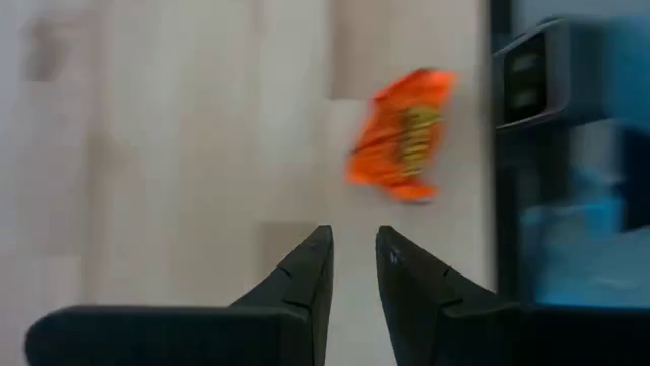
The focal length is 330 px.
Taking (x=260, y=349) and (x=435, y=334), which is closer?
(x=260, y=349)

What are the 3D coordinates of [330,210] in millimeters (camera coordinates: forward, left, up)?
(186, -2, -14)

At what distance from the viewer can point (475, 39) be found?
7.84 inches

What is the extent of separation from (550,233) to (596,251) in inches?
0.84

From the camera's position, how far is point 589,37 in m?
0.144

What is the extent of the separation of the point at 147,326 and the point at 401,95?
163 mm

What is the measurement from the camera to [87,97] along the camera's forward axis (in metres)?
0.180

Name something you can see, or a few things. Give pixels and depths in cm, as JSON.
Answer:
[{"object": "orange candy", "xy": [399, 136], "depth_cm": 17.2}]

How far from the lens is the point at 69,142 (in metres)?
0.177

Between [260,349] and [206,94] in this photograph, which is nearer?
[260,349]

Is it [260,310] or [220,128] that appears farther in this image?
[220,128]

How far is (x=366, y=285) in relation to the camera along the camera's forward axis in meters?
0.185

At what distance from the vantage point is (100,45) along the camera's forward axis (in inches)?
7.16

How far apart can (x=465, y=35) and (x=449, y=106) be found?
46 mm

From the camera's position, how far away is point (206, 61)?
0.186 m

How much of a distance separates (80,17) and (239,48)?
0.291 ft

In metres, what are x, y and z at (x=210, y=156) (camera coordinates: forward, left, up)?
(0.183, 0.065, 0.016)

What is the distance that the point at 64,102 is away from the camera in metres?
0.178
